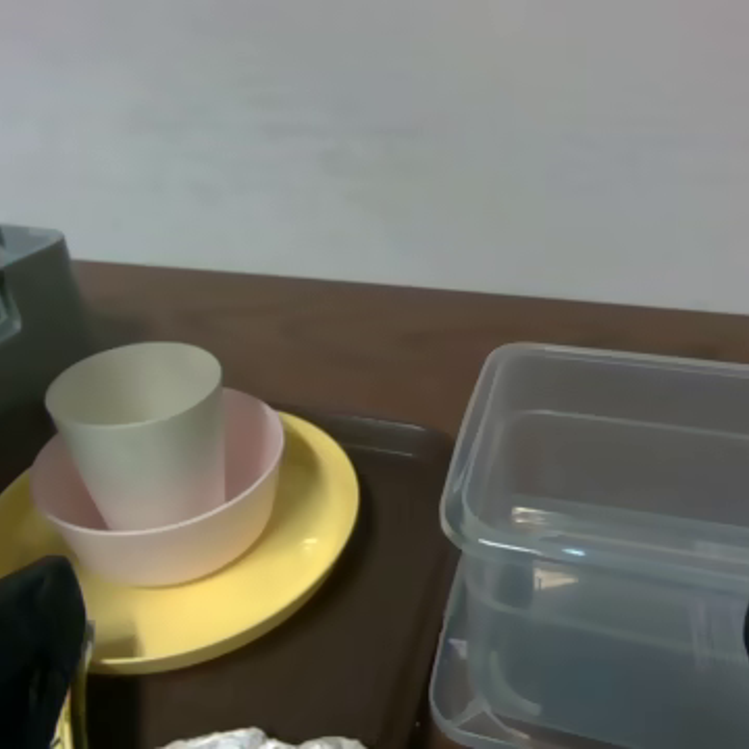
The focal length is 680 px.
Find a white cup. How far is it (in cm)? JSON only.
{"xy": [136, 398], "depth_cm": 32.5}
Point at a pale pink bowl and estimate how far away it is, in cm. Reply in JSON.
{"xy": [169, 554], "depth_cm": 29.5}
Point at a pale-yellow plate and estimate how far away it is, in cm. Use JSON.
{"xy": [169, 627], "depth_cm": 29.0}
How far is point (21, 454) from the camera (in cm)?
40.4
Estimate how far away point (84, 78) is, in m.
0.609
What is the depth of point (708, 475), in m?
0.326
